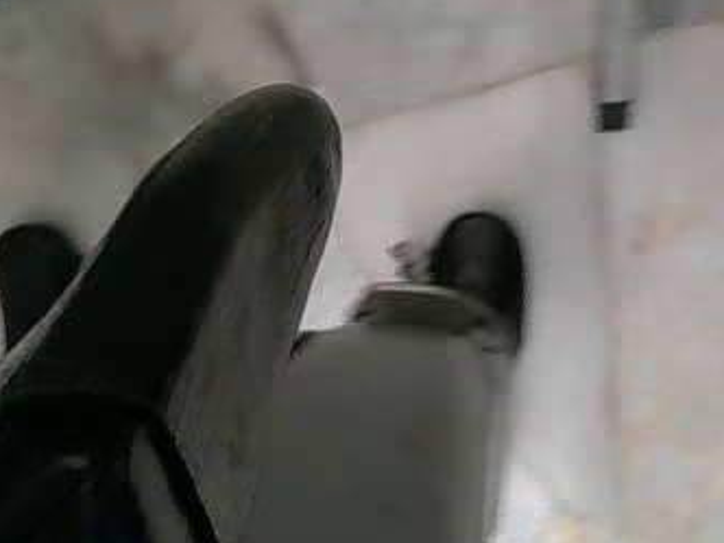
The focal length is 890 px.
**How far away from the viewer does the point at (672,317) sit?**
About 61.2 centimeters

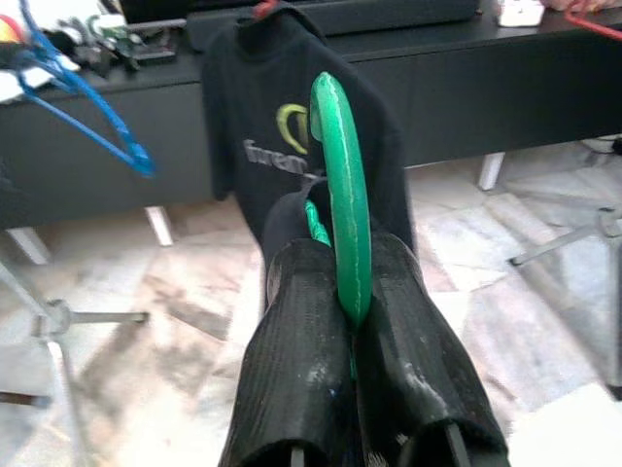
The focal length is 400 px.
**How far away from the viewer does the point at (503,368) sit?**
About 90.1 centimeters

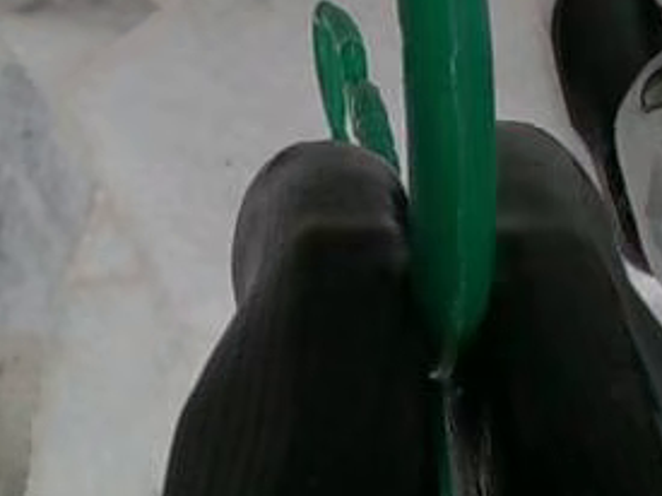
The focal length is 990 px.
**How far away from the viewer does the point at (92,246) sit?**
About 69.3 centimeters

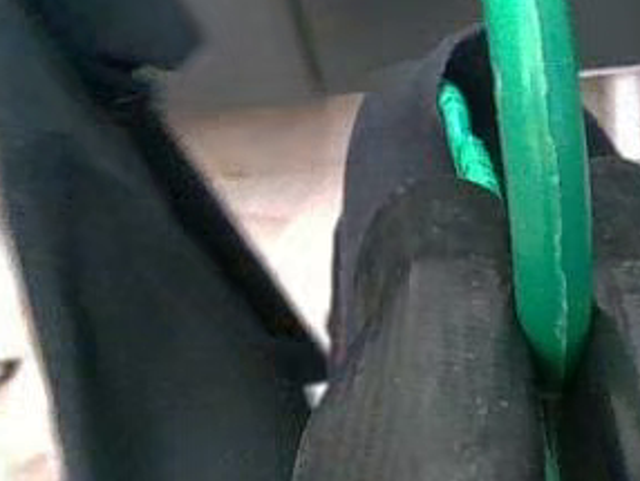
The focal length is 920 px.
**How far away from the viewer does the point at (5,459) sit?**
About 108.3 centimeters

